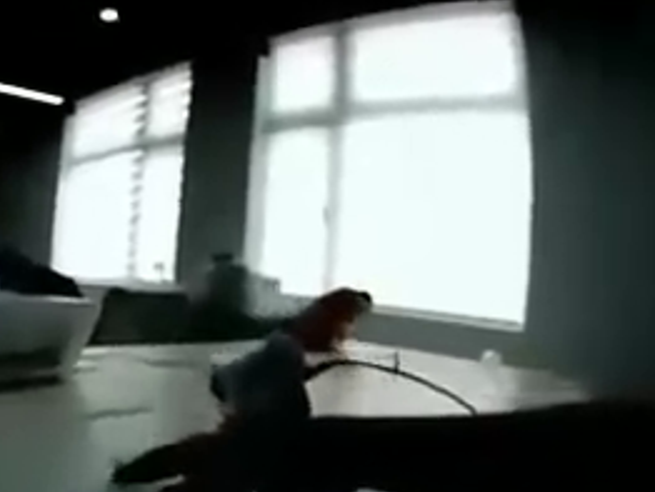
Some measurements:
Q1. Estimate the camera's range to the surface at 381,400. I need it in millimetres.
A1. 1022 mm

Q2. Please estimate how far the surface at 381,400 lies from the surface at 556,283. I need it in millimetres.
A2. 1668 mm

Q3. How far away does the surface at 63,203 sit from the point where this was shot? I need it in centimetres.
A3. 450.8 cm

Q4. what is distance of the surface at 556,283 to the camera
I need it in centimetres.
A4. 235.5 cm

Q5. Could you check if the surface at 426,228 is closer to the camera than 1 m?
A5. no

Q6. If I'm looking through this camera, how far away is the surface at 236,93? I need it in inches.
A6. 138.1 in

